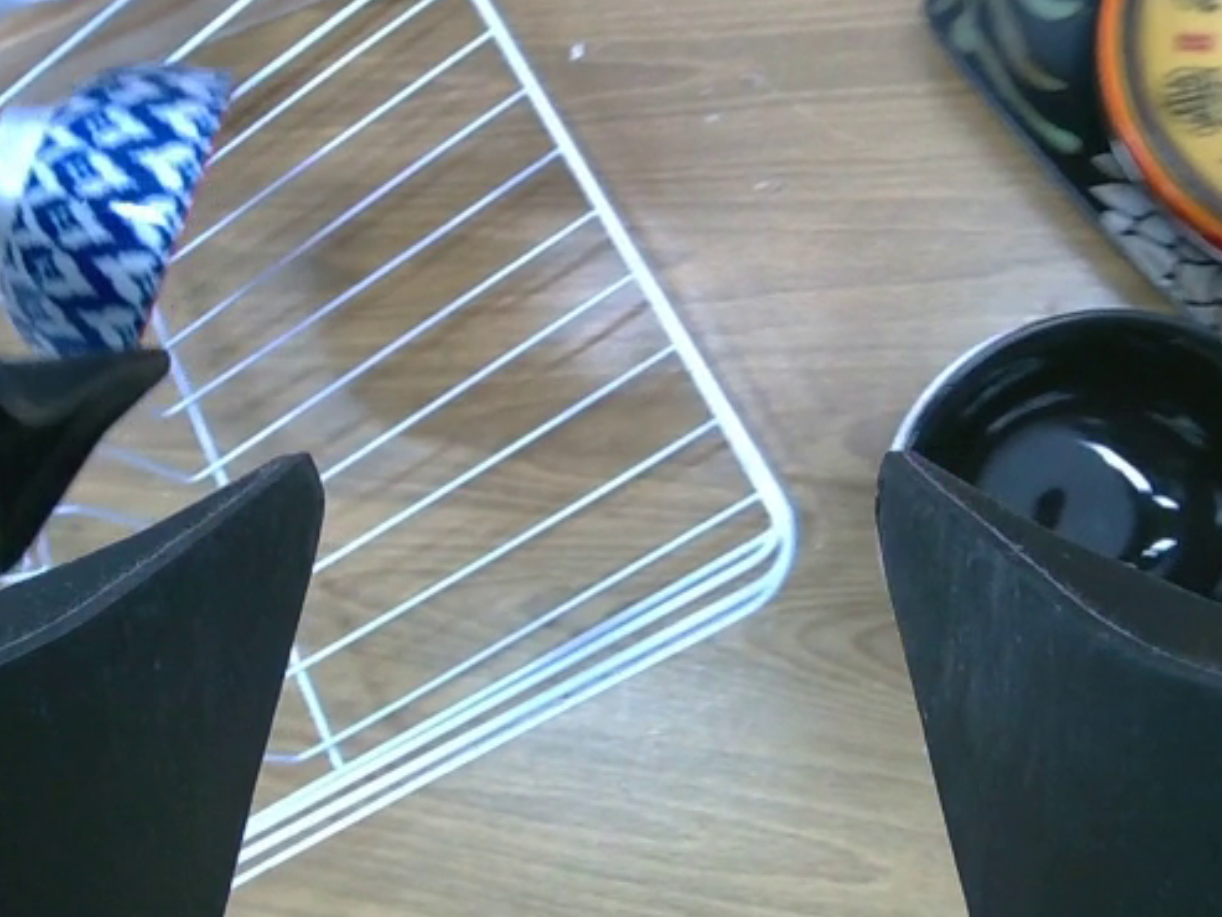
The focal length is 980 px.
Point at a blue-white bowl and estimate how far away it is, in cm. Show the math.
Pixel: (85, 184)
Edge pixels: (30, 341), (125, 67)
Apparent size = sqrt((125 - 30)**2 + (341 - 67)**2) = 290 px
Physical size ~ 8.6 cm
Distance = focal length * physical size / apparent size = 980 * 8.6 / 290 = 29.1 cm
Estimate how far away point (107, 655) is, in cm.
9.1
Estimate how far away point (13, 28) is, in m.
0.419
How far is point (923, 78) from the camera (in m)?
0.349
